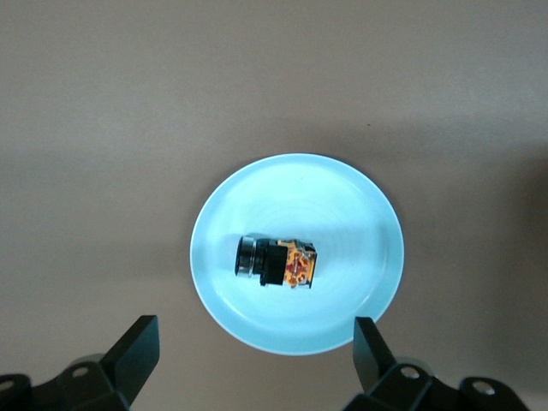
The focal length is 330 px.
Teleop check — nudging the hand 20 cm forward, would it still be short of the light blue plate at column 360, row 222?
A. Yes B. No
=> B.
The orange switch at column 279, row 263: how far in front of the fingers, along the direction the hand points?
A. 5.6 cm B. 11.3 cm
=> B.
Robot, how far up or down in your own frame do you need to shift to line up with the orange switch at column 279, row 263 (cm)?
=> up by 0.7 cm
Vertically, in the tool's frame, how far is it from the tool tip's line to the light blue plate at column 360, row 222?
A. up by 3.9 cm B. down by 3.9 cm
=> A.
